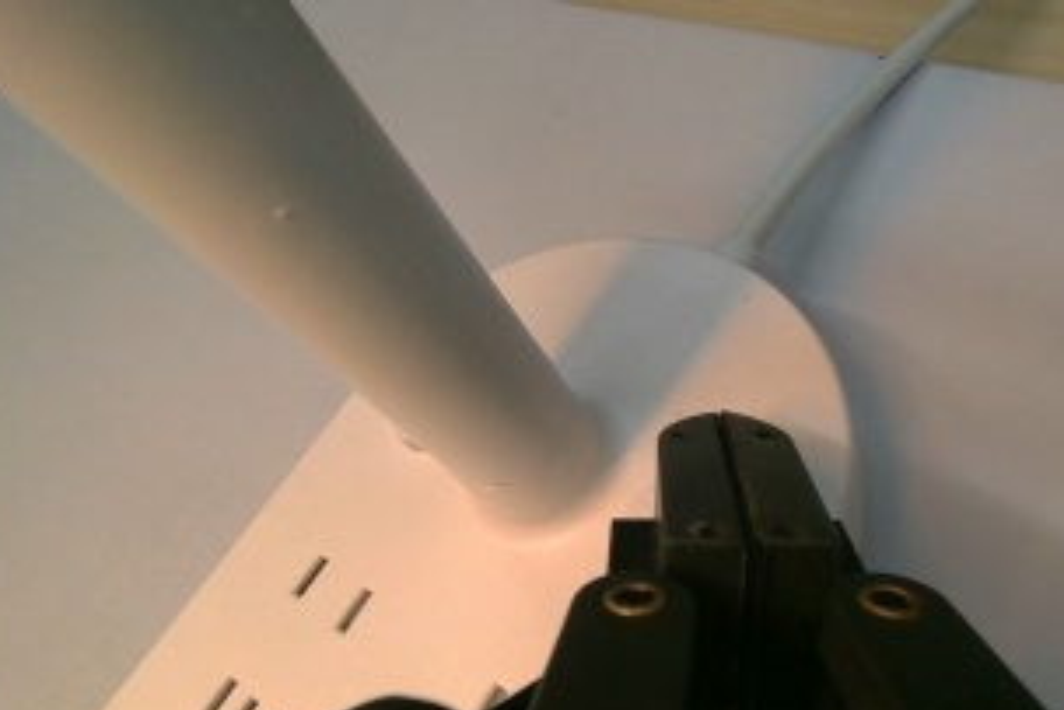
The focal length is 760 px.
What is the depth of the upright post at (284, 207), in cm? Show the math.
Real size ≈ 2.1 cm
Edge pixels: (224, 278), (367, 110)
Apparent size = √((367 − 224)² + (278 − 110)²) = 221 px
Depth = focal length × real size / apparent size = 760 × 2.1 / 221 = 7.2 cm
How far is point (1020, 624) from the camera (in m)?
0.122
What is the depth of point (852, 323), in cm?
15.9
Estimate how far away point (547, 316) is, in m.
0.145
